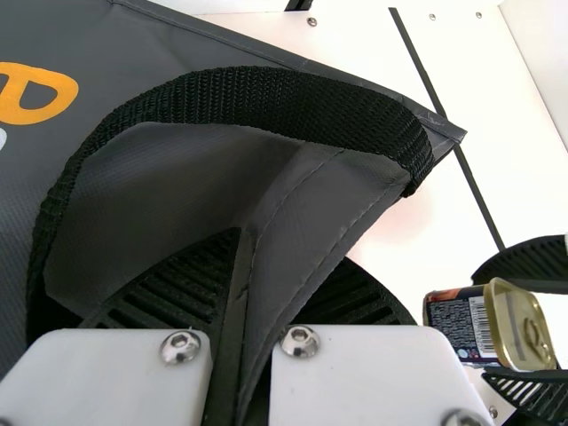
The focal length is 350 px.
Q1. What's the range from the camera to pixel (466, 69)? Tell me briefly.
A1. It's roughly 58.5 centimetres from the lens.

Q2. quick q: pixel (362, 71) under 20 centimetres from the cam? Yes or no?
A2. No.

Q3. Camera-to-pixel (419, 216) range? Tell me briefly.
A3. That's 45.9 centimetres.

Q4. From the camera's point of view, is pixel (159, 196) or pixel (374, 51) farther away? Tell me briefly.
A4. Looks like pixel (374, 51).

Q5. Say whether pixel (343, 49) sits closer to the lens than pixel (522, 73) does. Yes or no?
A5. Yes.

